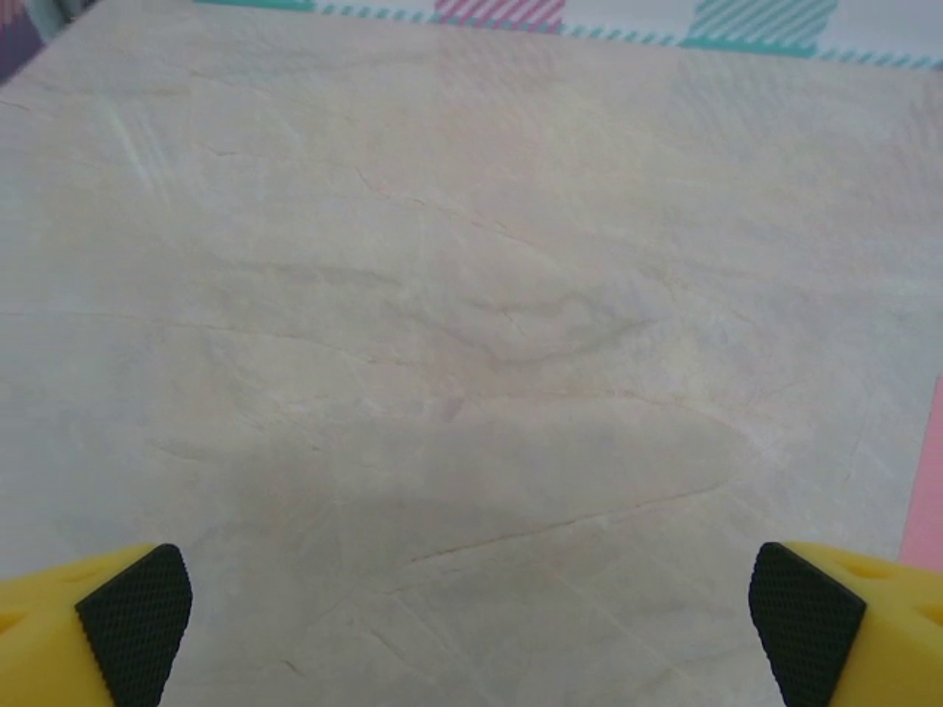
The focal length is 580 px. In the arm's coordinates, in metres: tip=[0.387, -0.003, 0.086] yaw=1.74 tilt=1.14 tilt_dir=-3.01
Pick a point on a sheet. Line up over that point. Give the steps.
Sheet: at (930, 472)
Spot straight below the gripper: (449, 667)
Error right in the image ≈ 0.158 m
Error up in the image ≈ 0.057 m
Image right, in the arm's axes = (cos(yaw), sin(yaw)) = (cos(1.74), sin(1.74)) = (-0.168, 0.986)
Image up, in the arm's axes = (-sin(yaw), cos(yaw)) = (-0.986, -0.168)
Move = error right · image right + error up · image up = 0.158 · (-0.168, 0.986) + 0.057 · (-0.986, -0.168) = (-0.083, 0.146) m
Goal = tip + move = (0.387, -0.003) + (-0.083, 0.146) = (0.304, 0.143) m
Distance to move = √((-0.083)² + 0.146²) = 0.168 m
Lined up before moving (within 0.02 m)? 0.168 ≥ 0.02, so no
